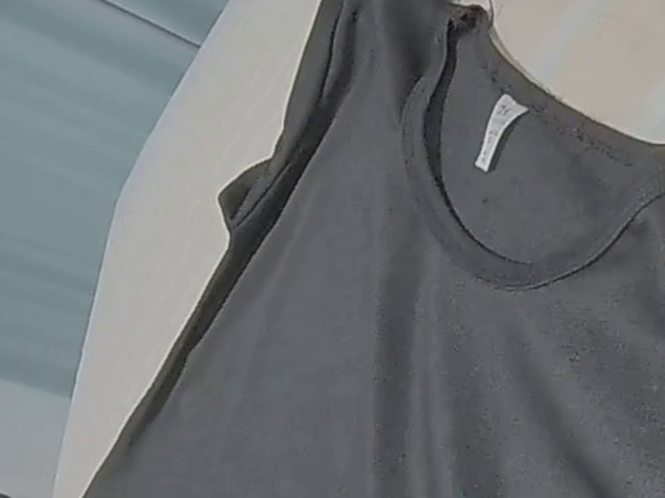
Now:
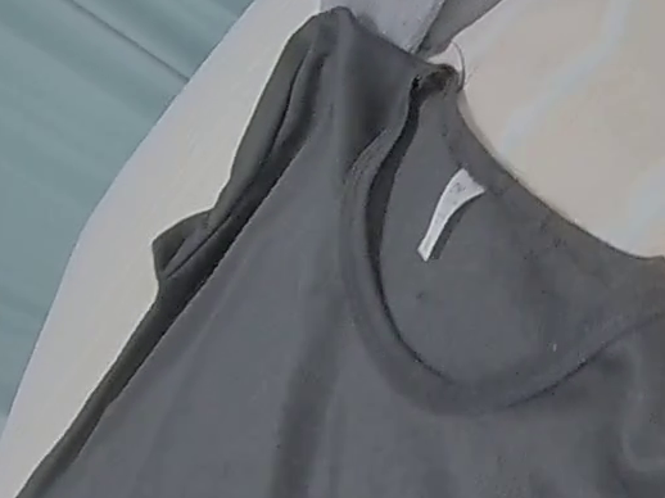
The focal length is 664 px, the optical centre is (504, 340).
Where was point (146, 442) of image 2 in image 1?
[240, 371]
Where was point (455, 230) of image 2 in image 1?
[506, 144]
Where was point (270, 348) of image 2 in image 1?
[351, 268]
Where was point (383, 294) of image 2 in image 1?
[450, 204]
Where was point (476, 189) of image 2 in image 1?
[520, 109]
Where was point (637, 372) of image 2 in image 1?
[657, 234]
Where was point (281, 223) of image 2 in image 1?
[341, 162]
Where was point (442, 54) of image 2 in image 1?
out of view
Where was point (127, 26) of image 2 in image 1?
[132, 1]
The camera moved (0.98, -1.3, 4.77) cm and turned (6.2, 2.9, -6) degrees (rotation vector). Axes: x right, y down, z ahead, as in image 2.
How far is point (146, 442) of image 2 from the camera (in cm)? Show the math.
Same point in image 1: (240, 371)
Lens distortion: too large to triangulate
Depth by eye ~ 35.0 cm
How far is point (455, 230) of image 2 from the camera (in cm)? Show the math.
Same point in image 1: (506, 144)
Lens distortion: small
Without the rotation = (506, 144) rotated by (-6.2, -2.9, 6) degrees = (489, 219)
Shift in x = 489 - 455 = 34 px
Pixels from centre = 489 - 504 = -15 px
Depth = (focal length * move right - pixels from centre * move ahead) / shift = (664 * 0.98 - (-15) * 4.77) / 34 = (650.72 - (-71.55)) / 34 = 722.27 / 34 = 21.2 cm
